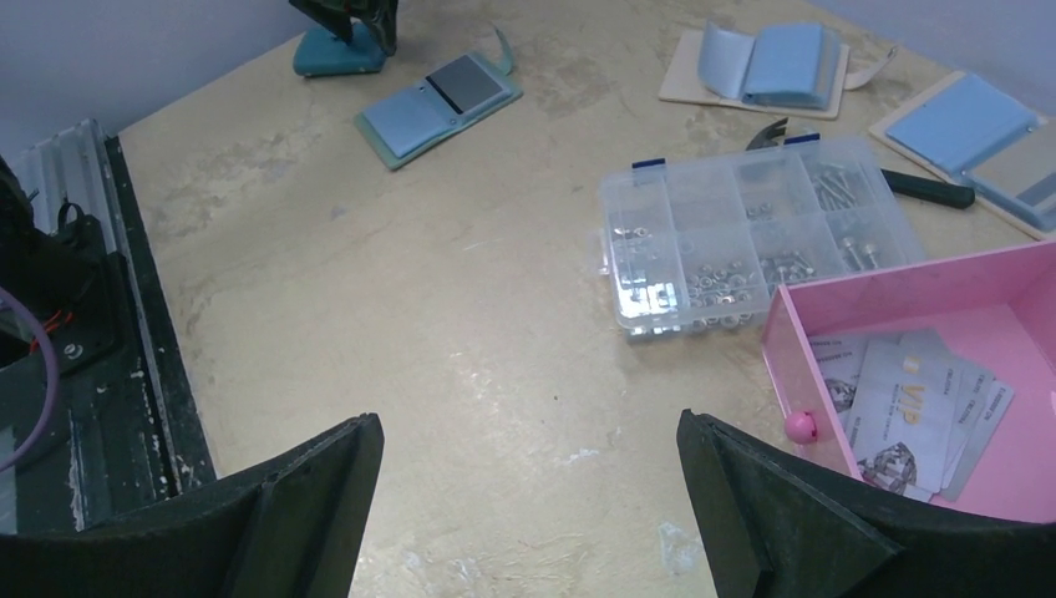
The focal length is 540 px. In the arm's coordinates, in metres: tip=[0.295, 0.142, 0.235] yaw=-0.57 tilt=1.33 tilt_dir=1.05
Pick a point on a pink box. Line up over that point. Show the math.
Pink box: pixel (995, 312)
Going straight down, the gripper lands at: (596, 566)
Error right in the image ≈ 0.278 m
Error up in the image ≈ 0.140 m
Image right, in the arm's axes = (cos(yaw), sin(yaw)) = (cos(-0.57), sin(-0.57)) = (0.842, -0.540)
Image up, in the arm's axes = (-sin(yaw), cos(yaw)) = (0.540, 0.842)
Move = error right × image right + error up × image up = 0.278 × (0.842, -0.540) + 0.140 × (0.540, 0.842) = (0.310, -0.032) m
Goal = tip + move = (0.295, 0.142) + (0.310, -0.032) = (0.605, 0.110) m
Distance to move = √(0.310² + (-0.032)²) = 0.312 m
Lined up before the move (within 0.02 m)? 0.312 ≥ 0.02, so no
